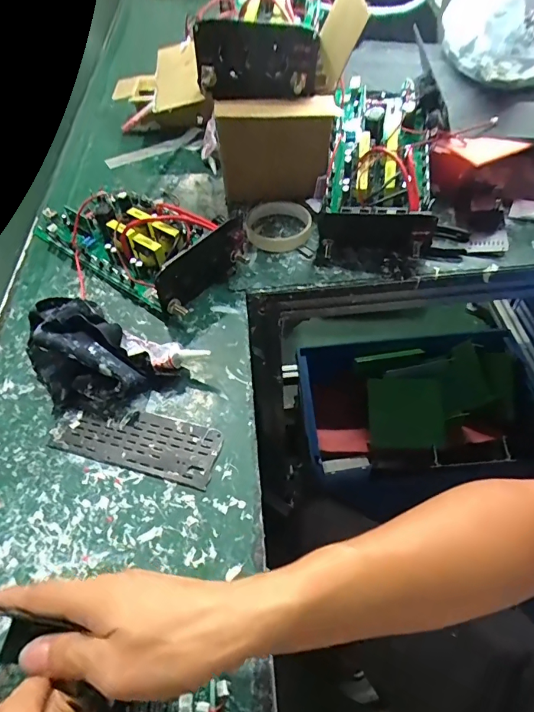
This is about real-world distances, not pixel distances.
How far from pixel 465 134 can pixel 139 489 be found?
56.0 centimetres

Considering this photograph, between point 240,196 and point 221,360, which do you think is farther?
point 240,196

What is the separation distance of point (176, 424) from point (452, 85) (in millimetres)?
584

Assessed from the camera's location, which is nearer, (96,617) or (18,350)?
(96,617)

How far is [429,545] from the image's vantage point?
27.3cm

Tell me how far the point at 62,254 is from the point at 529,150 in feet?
1.955

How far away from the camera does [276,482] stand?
1.094 m

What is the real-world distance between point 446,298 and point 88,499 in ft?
1.553

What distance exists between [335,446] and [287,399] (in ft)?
0.838

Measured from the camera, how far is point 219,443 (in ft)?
1.299

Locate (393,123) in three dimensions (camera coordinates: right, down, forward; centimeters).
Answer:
(17.9, -32.9, 61.7)

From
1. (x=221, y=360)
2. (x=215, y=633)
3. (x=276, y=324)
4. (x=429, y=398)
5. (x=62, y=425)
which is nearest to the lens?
(x=215, y=633)

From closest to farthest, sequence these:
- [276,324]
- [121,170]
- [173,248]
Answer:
[173,248] → [276,324] → [121,170]

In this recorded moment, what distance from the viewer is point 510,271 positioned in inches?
20.42

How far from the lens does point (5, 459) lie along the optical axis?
0.391 metres

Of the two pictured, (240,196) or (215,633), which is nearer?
(215,633)

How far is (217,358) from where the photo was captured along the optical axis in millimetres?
456

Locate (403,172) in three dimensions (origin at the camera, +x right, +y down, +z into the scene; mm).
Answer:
(156, -211, 501)

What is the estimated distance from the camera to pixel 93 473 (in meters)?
0.381

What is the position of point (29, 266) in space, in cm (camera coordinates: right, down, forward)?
(-30.0, -11.3, 55.0)

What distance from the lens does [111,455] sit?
389mm

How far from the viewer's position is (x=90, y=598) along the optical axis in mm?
230

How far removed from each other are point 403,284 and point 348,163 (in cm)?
17.7
